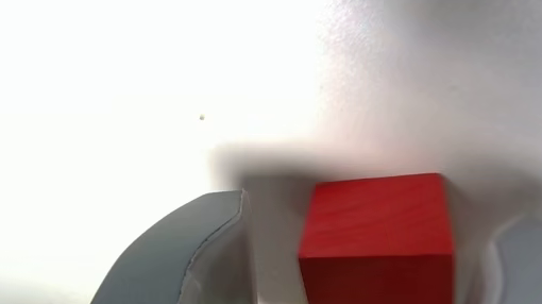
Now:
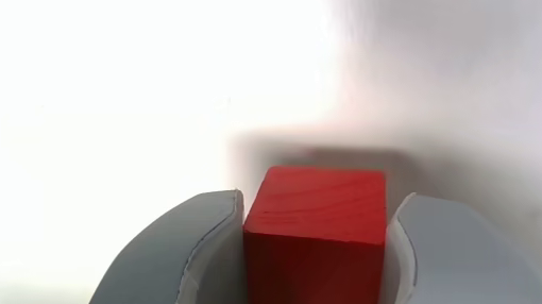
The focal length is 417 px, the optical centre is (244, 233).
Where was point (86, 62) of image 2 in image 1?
[31, 67]
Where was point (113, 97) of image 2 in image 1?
[65, 110]
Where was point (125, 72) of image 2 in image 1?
[78, 83]
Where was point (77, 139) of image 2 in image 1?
[27, 153]
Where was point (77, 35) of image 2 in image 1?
[18, 35]
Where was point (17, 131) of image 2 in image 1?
out of view
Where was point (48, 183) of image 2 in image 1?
[0, 196]
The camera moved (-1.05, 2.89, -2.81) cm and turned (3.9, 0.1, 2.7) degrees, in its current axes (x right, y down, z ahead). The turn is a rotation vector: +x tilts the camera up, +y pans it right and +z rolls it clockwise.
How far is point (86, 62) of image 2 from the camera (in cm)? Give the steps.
Same point in image 1: (31, 67)
Lens distortion: small
Corrected for the turn = (31, 67) rotated by (-3.9, -0.1, -2.7) degrees = (28, 109)
Parallax in x = 28 − 86 = -58 px
Pixels from centre = 28 − 244 = -216 px
Depth = (focal length × move right − pixels from centre × move ahead) / parallax = (417 × (-1.05) − (-216) × (-2.81)) / (-58) = (-437.85 − 606.96) / (-58) = -1044.81 / (-58) = 18.0 cm
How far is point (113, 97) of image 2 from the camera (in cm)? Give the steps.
Same point in image 1: (65, 110)
Lens distortion: small
Corrected for the turn = (65, 110) rotated by (-3.9, -0.1, -2.7) degrees = (62, 149)
Parallax in y = 149 − 97 = 52 px
Pixels from centre = 149 − 233 = -84 px
Depth = (focal length × move down − pixels from centre × move ahead) / parallax = (417 × 2.89 − (-84) × (-2.81)) / 52 = (1205.13 − 236.04) / 52 = 969.09 / 52 = 18.6 cm
